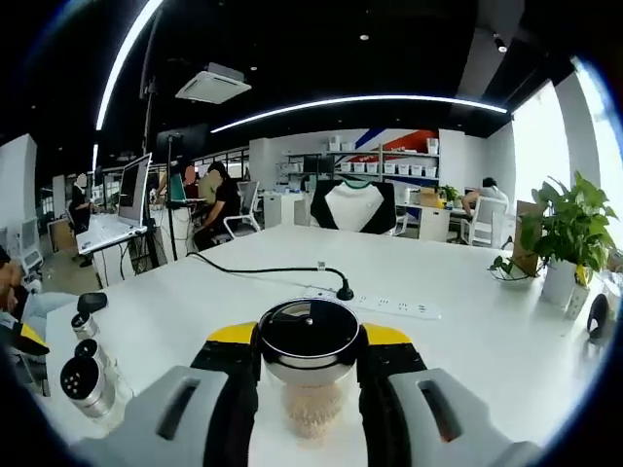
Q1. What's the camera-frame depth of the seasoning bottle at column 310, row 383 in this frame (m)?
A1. About 0.083 meters.

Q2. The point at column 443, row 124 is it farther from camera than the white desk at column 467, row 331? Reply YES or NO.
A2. YES

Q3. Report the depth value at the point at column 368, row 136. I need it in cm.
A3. I'd estimate 463.8 centimeters.

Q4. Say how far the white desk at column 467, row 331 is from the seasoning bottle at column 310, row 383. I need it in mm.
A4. Close to 349 millimeters.

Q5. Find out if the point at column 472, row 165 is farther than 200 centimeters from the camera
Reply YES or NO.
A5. YES

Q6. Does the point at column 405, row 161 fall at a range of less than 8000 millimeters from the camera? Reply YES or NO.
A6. YES

